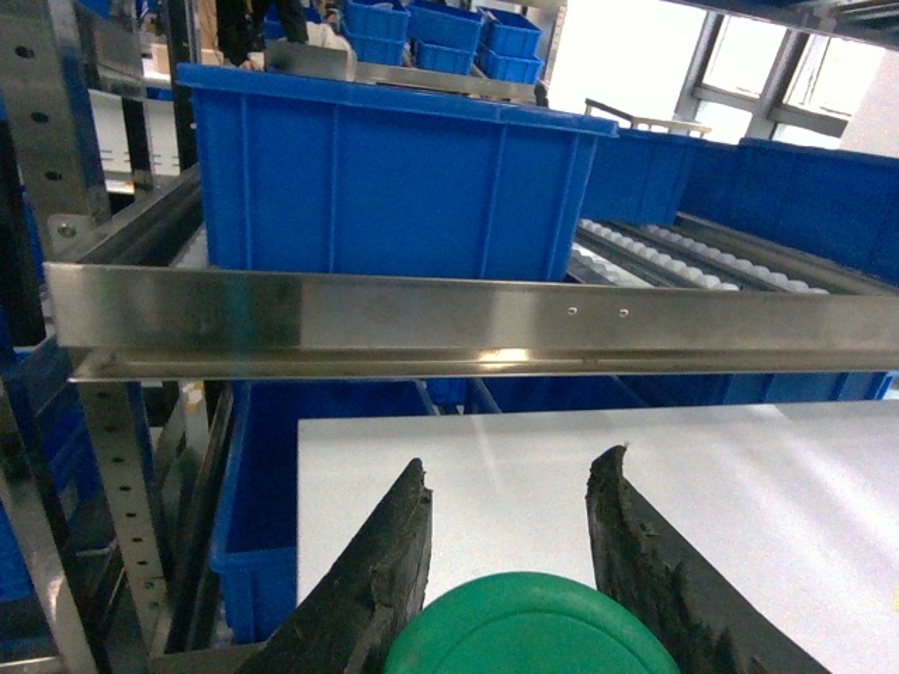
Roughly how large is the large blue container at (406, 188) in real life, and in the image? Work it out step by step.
Actual size ≈ 31.8 cm
Edge pixels: (203, 165), (581, 209)
Size in the image = √((581 - 203)² + (209 - 165)²) = 381 px
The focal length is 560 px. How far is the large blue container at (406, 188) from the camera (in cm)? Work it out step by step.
Distance = focal length · actual size / size in the image = 560 · 31.8 / 381 = 46.7 cm
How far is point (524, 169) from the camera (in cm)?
47.8
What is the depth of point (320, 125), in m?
0.422
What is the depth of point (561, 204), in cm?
50.1
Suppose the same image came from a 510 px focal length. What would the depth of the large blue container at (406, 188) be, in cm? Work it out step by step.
Distance = focal length · actual size / size in the image = 510 · 31.8 / 381 = 42.6 cm
